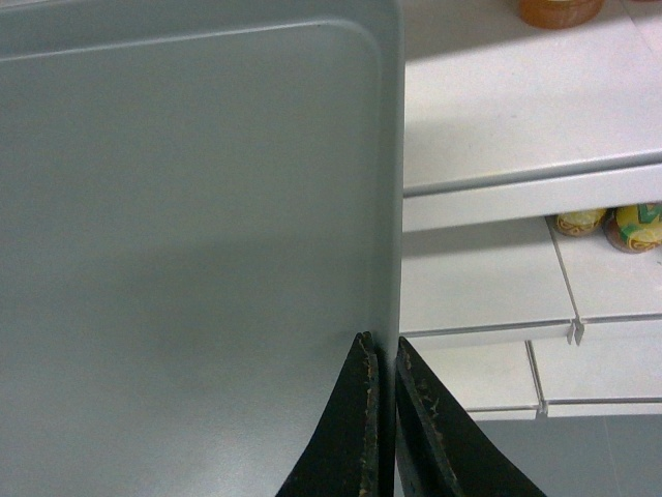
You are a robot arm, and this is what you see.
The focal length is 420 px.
Out of the tray at [187, 207] and the spot at pixel [43, 94], closest to the camera is the tray at [187, 207].
The distance from the camera to the spot at pixel [79, 355] is 4.6 inches.
The depth at the spot at pixel [209, 16] is 6.3 inches.
